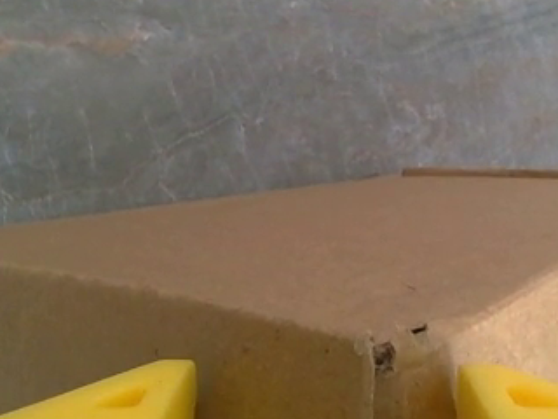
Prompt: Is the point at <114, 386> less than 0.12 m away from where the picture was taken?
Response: yes

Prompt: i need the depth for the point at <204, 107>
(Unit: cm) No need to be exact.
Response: 29

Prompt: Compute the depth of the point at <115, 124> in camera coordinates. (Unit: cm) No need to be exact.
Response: 26

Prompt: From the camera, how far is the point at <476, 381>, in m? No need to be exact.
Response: 0.09

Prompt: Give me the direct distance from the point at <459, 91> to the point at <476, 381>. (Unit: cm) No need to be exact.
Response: 42

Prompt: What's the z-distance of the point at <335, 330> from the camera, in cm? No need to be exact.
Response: 9

